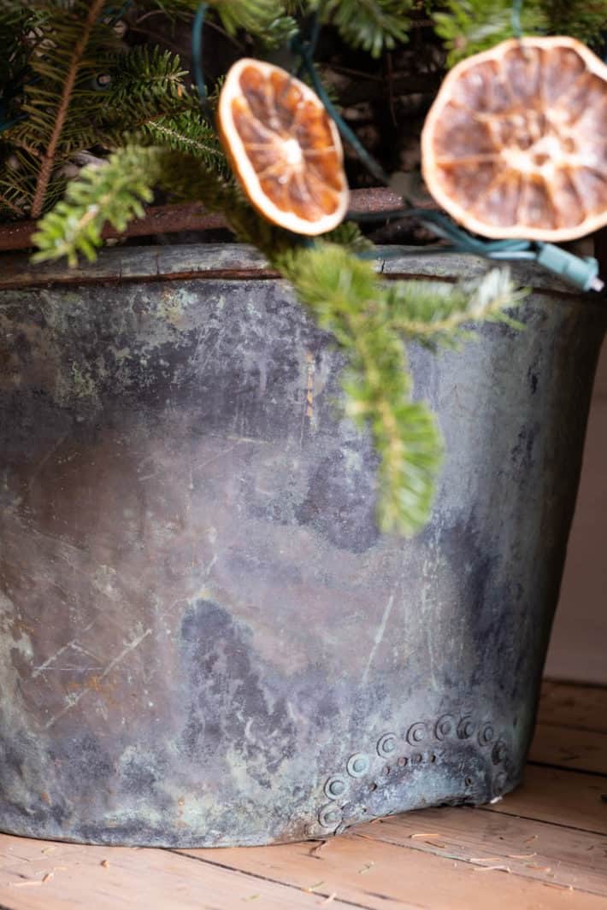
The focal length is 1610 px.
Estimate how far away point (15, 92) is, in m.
0.729
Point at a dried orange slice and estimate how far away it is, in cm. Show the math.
Location: (283, 146)
Opposite edges: (239, 61), (325, 230)
Apparent size = √((325 − 239)² + (230 − 61)²) = 190 px
Actual size ≈ 6.9 cm
Distance from the camera = focal length × actual size / apparent size = 1610 × 6.9 / 190 = 58.5 cm
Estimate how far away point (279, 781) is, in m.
0.782
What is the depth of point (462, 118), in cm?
57.2
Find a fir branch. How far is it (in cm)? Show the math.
Location: (373, 377)
Opposite edges: (321, 243), (425, 521)
Apparent size = √((425 − 321)² + (521 − 243)²) = 297 px
Actual size ≈ 10.1 cm
Distance from the camera = focal length × actual size / apparent size = 1610 × 10.1 / 297 = 54.8 cm
